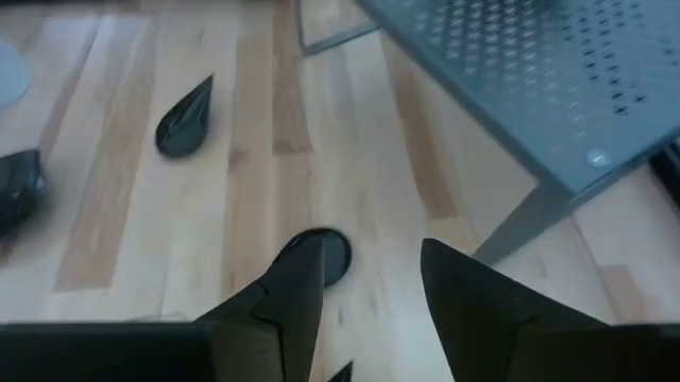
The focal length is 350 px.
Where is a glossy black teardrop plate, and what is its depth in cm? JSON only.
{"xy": [183, 126], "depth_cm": 34.1}
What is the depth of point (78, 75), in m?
0.398
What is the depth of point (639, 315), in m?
0.261
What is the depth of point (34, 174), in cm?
30.1
